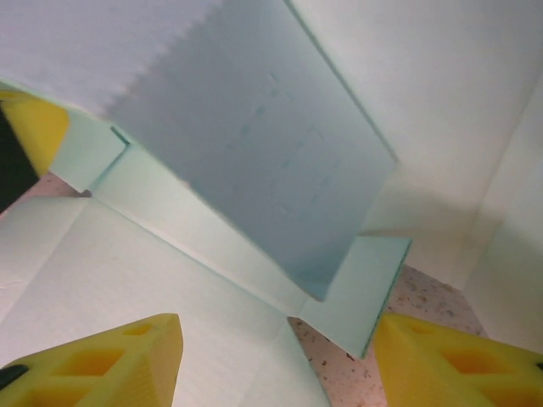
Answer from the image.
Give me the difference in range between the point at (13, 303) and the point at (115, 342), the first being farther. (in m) approx. 0.104 metres
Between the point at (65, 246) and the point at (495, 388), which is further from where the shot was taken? the point at (65, 246)
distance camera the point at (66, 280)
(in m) approx. 0.177 metres
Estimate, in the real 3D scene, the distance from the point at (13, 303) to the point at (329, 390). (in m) approx. 0.171 metres
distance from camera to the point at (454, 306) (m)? approx. 0.132 metres
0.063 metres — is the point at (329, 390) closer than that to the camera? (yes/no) no
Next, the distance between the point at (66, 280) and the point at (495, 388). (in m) approx. 0.191 metres
